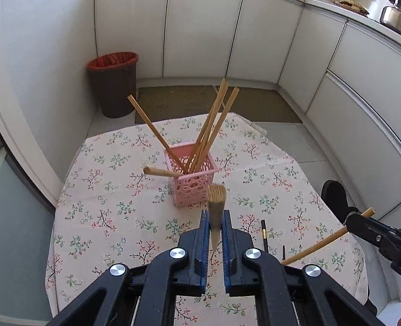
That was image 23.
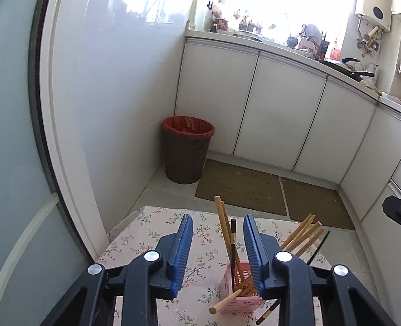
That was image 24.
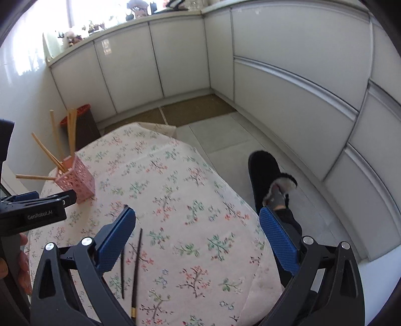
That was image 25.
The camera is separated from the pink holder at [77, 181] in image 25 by 281 mm.
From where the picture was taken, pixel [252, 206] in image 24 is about 927 mm away.
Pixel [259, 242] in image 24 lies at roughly 85 mm from the camera.
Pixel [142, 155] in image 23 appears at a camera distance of 440 mm.
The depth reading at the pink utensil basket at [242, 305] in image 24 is 256 mm.
